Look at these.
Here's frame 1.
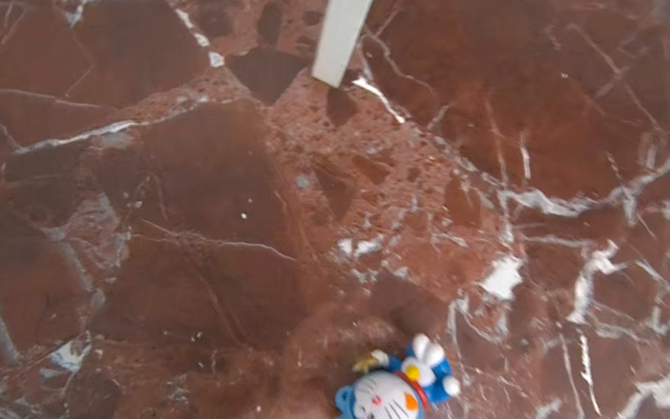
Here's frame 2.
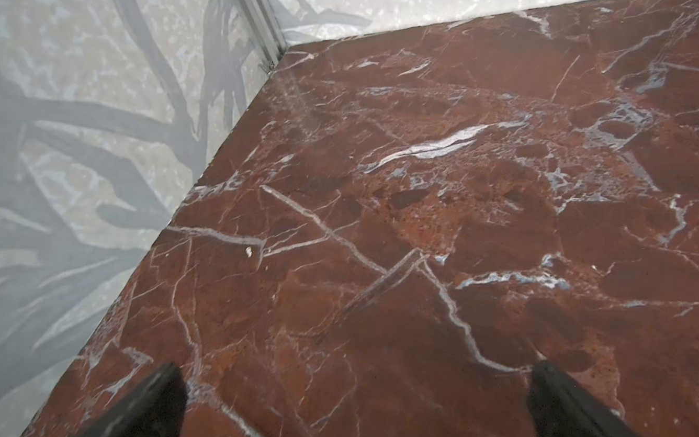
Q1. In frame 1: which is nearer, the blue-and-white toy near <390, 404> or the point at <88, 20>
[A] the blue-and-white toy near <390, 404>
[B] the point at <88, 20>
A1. [A] the blue-and-white toy near <390, 404>

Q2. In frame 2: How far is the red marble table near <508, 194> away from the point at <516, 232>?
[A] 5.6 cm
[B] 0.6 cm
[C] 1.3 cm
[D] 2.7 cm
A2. [D] 2.7 cm

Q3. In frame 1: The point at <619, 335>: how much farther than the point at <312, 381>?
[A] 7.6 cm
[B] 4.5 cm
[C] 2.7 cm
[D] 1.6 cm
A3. [C] 2.7 cm

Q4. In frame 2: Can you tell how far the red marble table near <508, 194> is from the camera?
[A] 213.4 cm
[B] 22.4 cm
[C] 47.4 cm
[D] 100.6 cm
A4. [B] 22.4 cm

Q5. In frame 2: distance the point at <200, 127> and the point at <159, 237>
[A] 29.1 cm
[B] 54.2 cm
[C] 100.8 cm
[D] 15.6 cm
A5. [D] 15.6 cm

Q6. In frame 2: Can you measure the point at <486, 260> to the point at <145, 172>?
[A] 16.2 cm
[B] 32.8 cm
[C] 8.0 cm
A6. [B] 32.8 cm

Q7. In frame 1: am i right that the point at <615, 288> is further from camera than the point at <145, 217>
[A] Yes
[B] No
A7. [A] Yes

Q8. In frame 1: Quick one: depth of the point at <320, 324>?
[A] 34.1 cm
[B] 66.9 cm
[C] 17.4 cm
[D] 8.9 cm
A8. [C] 17.4 cm

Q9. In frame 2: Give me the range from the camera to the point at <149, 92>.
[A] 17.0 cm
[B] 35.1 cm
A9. [B] 35.1 cm

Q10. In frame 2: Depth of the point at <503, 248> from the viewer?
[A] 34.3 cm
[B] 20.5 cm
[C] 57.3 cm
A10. [B] 20.5 cm

